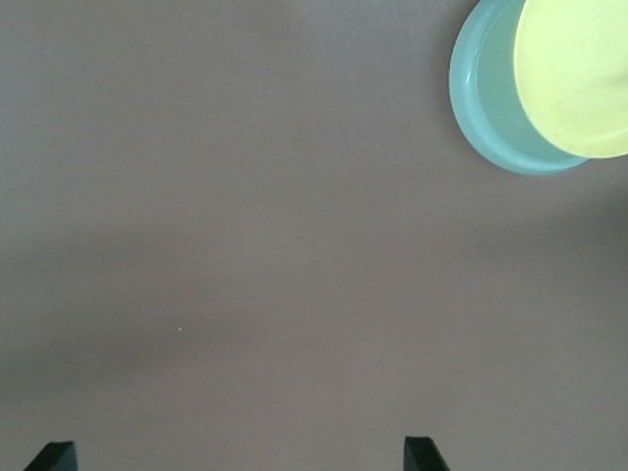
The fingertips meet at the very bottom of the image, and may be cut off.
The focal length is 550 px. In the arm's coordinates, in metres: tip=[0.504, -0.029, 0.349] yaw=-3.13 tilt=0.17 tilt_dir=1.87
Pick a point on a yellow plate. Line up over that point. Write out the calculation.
Yellow plate: at (623, 6)
Spot straight below the gripper: (247, 213)
Gap right in the image ≈ 0.254 m
Gap up in the image ≈ 0.156 m
Image right, in the arm's axes = (cos(yaw), sin(yaw)) = (cos(-3.13), sin(-3.13)) = (-1.000, -0.012)
Image up, in the arm's axes = (-sin(yaw), cos(yaw)) = (0.012, -1.000)
Move = gap right × image right + gap up × image up = 0.254 × (-1.000, -0.012) + 0.156 × (0.012, -1.000) = (-0.252, -0.159) m
Goal = tip + move = (0.504, -0.029) + (-0.252, -0.159) = (0.252, -0.188) m
Length of the move = √((-0.252)² + (-0.159)²) = 0.298 m
Already lined up (within 0.02 m)? 0.298 ≥ 0.02, so no
